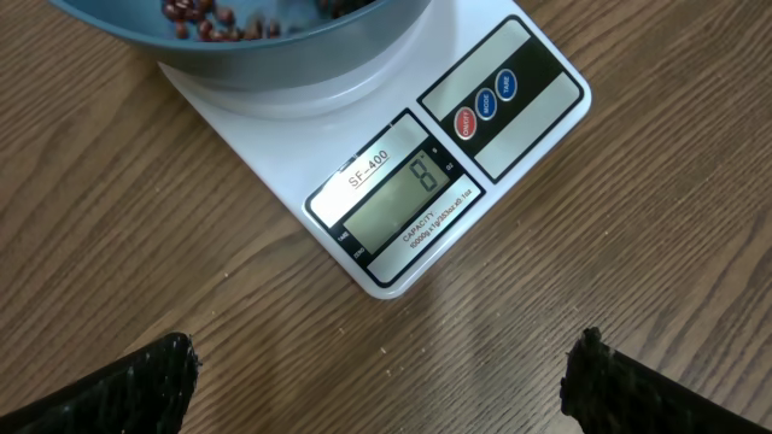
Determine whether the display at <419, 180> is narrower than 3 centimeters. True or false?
true
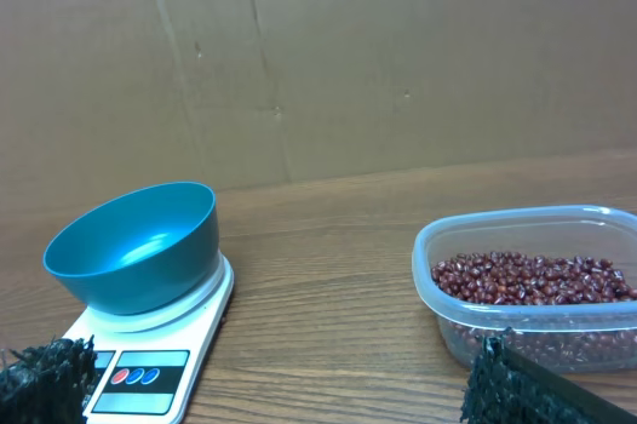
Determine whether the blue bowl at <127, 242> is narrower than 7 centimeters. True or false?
false
